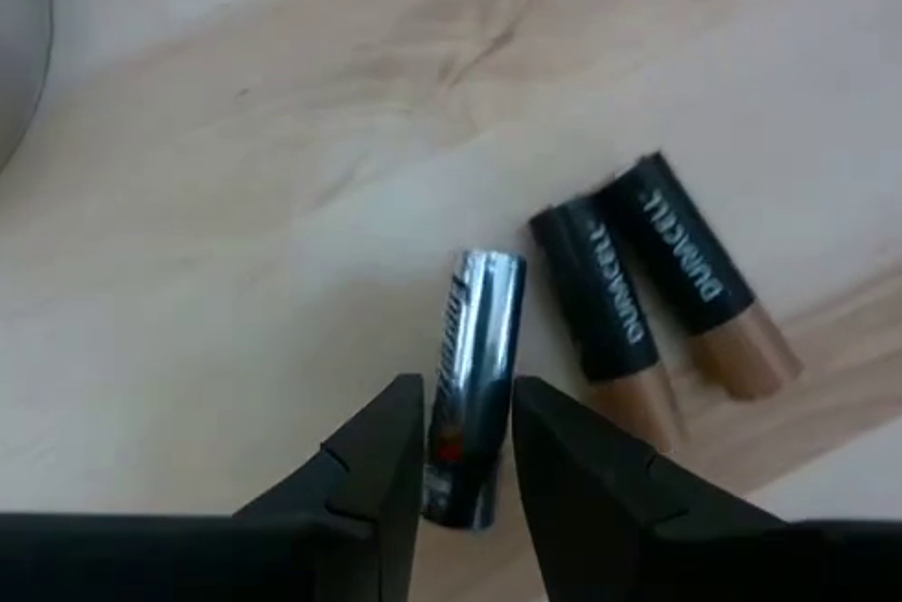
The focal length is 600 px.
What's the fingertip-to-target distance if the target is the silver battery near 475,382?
0.006 metres
